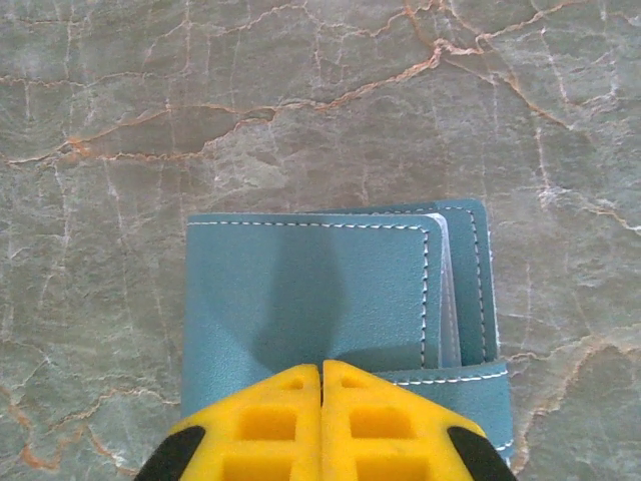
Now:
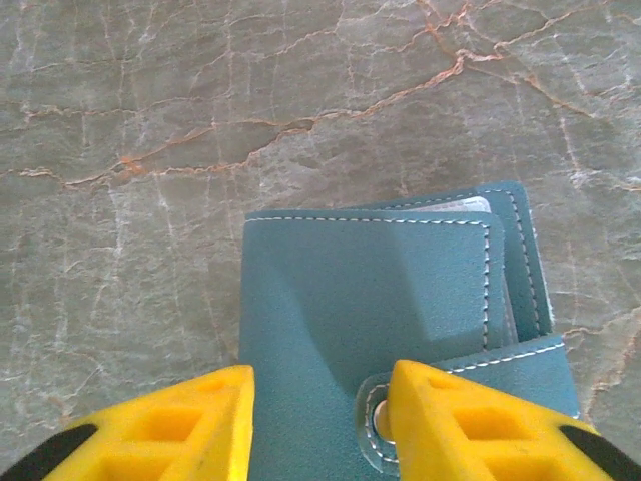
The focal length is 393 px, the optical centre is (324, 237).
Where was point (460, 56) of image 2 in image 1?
[437, 47]
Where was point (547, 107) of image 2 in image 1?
[524, 114]
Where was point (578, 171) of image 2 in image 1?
[547, 188]
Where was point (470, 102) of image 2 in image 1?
[443, 102]
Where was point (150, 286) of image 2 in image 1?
[99, 279]
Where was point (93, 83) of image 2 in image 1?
[36, 47]
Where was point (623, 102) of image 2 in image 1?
[604, 115]
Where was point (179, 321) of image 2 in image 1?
[128, 318]
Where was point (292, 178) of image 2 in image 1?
[249, 174]
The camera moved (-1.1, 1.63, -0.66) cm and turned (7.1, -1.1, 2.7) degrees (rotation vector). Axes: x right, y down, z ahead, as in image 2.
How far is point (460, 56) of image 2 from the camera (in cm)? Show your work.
In image 1: (437, 47)
Lens distortion: small
Without the rotation = (437, 47) rotated by (-7.1, 1.1, -2.7) degrees = (432, 98)
Parallax in y = 98 - 56 = 42 px
Pixels from centre = 98 - 237 = -139 px
Depth = (focal length × move down - pixels from centre × move ahead) / parallax = (393 × 1.63 - (-139) × (-0.66)) / 42 = (640.59 - 91.74) / 42 = 548.85 / 42 = 13.1 cm
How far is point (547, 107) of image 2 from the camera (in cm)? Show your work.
In image 1: (524, 114)
Lens distortion: small
Without the rotation = (524, 114) rotated by (-7.1, 1.1, -2.7) degrees = (522, 156)
Parallax in y = 156 - 107 = 49 px
Pixels from centre = 156 - 237 = -81 px
Depth = (focal length × move down - pixels from centre × move ahead) / parallax = (393 × 1.63 - (-81) × (-0.66)) / 49 = (640.59 - 53.46) / 49 = 587.13 / 49 = 12.0 cm
